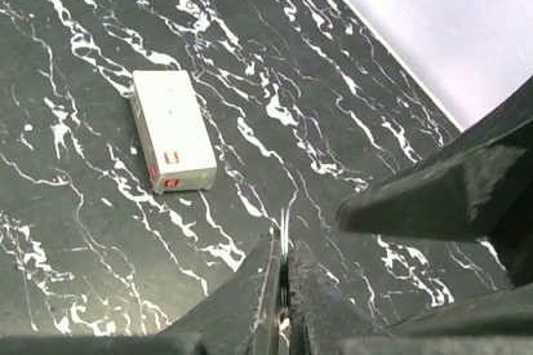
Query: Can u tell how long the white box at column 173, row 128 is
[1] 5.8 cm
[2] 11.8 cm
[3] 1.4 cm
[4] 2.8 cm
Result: [2] 11.8 cm
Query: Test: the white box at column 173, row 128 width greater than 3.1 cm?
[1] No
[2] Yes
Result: [2] Yes
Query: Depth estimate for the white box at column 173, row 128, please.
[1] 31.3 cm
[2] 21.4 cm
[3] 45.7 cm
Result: [3] 45.7 cm
